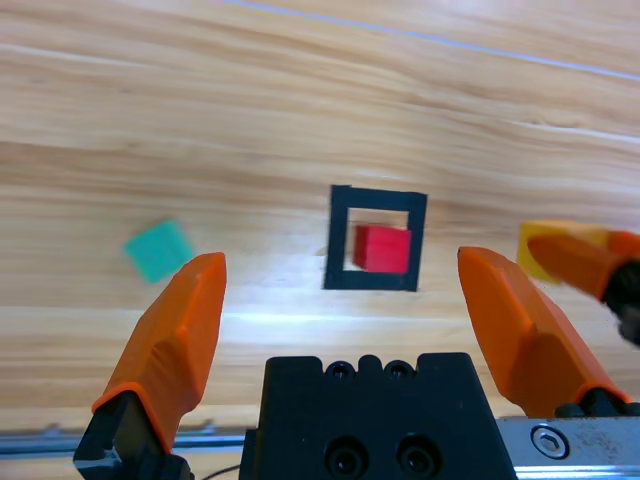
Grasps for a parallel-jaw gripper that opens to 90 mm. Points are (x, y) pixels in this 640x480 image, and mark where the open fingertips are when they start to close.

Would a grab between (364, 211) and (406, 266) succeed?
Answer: Yes

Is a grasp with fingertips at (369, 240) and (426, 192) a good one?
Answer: No

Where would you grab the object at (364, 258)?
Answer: [[378, 206], [380, 286]]

